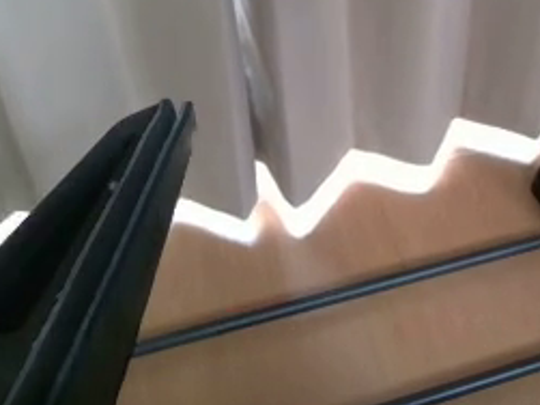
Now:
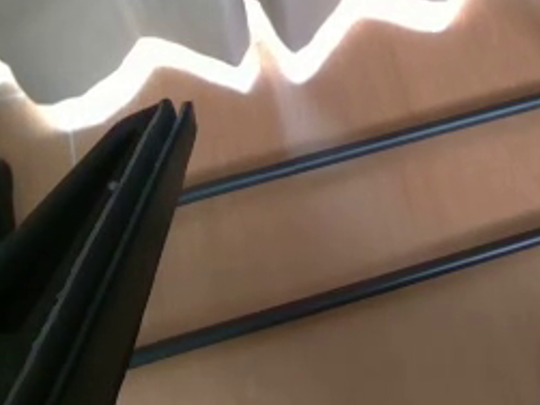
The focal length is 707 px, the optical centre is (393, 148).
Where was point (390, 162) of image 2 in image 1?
[382, 304]
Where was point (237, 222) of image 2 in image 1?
[240, 360]
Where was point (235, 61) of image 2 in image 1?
[244, 215]
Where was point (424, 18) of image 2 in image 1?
[410, 180]
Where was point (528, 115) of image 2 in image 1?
[506, 261]
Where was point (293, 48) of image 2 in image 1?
[295, 204]
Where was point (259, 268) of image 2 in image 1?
[260, 402]
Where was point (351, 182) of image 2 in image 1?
[347, 322]
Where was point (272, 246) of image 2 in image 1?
[272, 382]
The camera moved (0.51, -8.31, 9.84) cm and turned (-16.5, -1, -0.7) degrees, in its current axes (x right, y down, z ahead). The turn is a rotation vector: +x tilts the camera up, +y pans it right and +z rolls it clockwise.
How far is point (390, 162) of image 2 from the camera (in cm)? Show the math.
Same point in image 1: (382, 304)
Lens distortion: small
With the camera's turn undone = (382, 304) rotated by (16.5, 1, 0.7) degrees = (394, 98)
Disparity in y = 98 − 162 = -64 px
Pixels from centre = 98 − 148 = -50 px
Depth = (focal length × move down − pixels from centre × move ahead) / disparity = (707 × (-8.31) − (-50) × 9.84) / (-64) = (-5875.17 − (-492)) / (-64) = -5383.17 / (-64) = 84.1 cm
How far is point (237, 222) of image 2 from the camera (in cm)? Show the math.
Same point in image 1: (240, 360)
Lens distortion: small
With the camera's turn undone = (240, 360) rotated by (16.5, 1, 0.7) degrees = (258, 148)
Disparity in y = 148 − 222 = -74 px
Pixels from centre = 148 − 148 = 0 px
Depth = (focal length × move down − pixels from centre × move ahead) / disparity = (707 × (-8.31) − 0 × 9.84) / (-74) = (-5875.17 − 0) / (-74) = -5875.17 / (-74) = 79.4 cm
